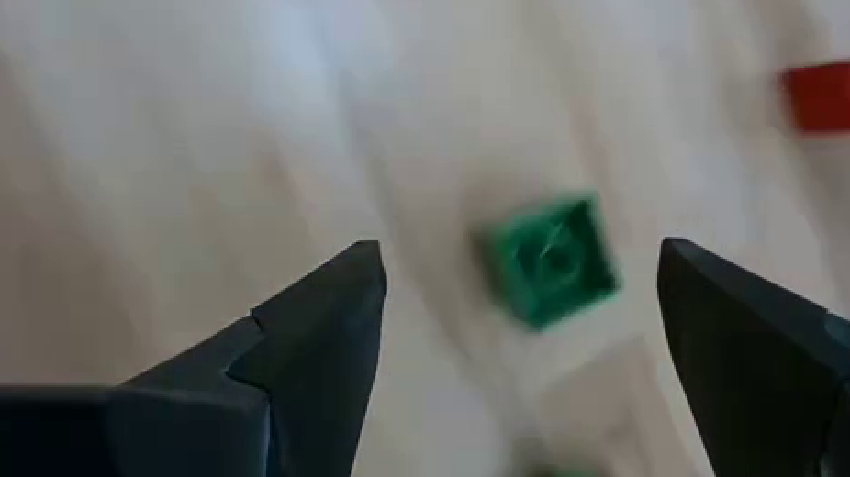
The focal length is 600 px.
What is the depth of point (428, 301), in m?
0.185
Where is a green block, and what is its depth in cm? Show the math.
Location: (548, 257)
Opposite edges: (532, 210), (573, 312)
Span in the image = √((573 - 532)² + (312 - 210)²) = 110 px
Actual span ≈ 3.3 cm
Depth = focal length × actual span / span in the image = 600 × 3.3 / 110 = 18.0 cm
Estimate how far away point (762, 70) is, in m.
0.228
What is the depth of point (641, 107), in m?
0.210
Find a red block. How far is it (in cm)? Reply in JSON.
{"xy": [849, 96], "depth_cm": 20.7}
